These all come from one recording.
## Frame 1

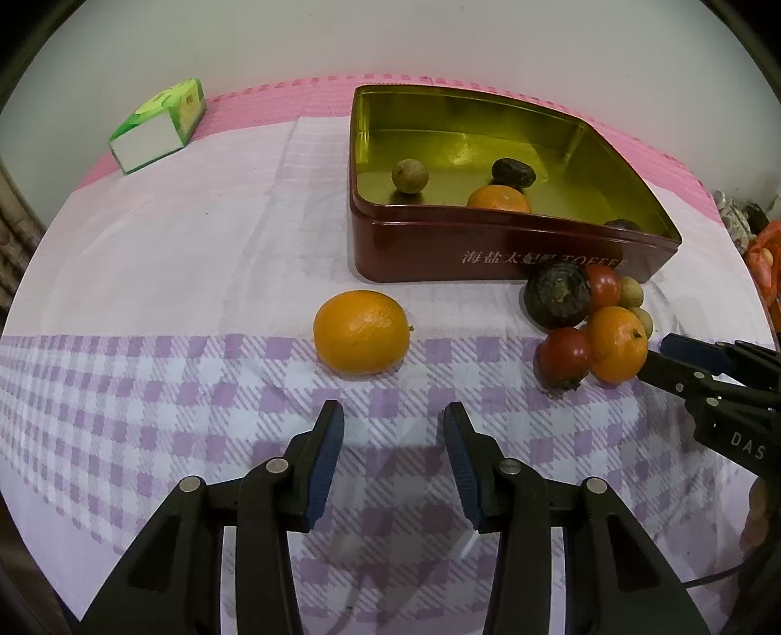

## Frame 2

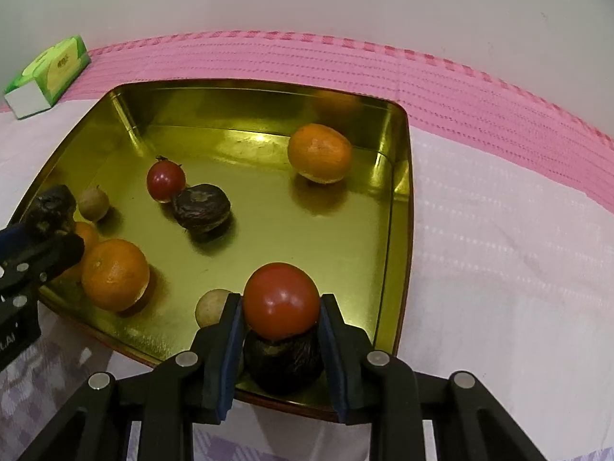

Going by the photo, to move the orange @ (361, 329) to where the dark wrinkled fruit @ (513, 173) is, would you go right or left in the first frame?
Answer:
right
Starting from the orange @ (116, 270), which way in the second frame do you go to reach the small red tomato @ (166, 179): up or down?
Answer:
up
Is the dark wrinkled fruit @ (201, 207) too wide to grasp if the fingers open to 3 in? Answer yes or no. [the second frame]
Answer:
no
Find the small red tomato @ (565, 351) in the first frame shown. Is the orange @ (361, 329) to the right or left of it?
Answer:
left
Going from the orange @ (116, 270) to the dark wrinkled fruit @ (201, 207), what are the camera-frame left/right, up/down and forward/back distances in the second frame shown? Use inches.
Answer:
right: 1.7 in, up: 1.4 in, forward: 1.0 in
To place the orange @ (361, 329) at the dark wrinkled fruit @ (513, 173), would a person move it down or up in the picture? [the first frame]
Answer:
up
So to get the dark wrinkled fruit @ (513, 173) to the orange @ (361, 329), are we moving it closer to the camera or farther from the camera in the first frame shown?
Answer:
closer
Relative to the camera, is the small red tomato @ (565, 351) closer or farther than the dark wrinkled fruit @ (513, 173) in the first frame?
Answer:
closer
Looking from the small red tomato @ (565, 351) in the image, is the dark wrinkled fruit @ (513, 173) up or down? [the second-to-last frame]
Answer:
up
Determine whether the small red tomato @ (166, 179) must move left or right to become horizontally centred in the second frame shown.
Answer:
right
